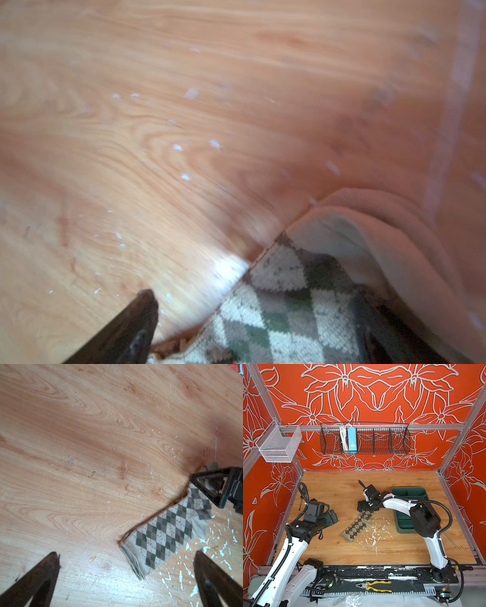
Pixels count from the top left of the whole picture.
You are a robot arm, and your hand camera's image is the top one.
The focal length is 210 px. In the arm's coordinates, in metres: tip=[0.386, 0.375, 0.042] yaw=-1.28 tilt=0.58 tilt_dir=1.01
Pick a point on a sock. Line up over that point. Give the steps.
Sock: at (285, 337)
Spot straight below the gripper: (263, 283)
Error right in the image ≈ 0.011 m
Error up in the image ≈ -0.025 m
Image right, in the arm's axes = (cos(yaw), sin(yaw)) = (cos(-1.28), sin(-1.28)) = (0.287, -0.958)
Image up, in the arm's axes = (-sin(yaw), cos(yaw)) = (0.958, 0.287)
Move = error right * image right + error up * image up = 0.011 * (0.287, -0.958) + (-0.025) * (0.958, 0.287) = (-0.021, -0.018) m
New position = tip + move = (0.386, 0.375) + (-0.021, -0.018) = (0.365, 0.357) m
Distance to move = sqrt((-0.021)^2 + (-0.018)^2) = 0.028 m
Lined up before moving (within 0.02 m)? 0.028 >= 0.02, so no
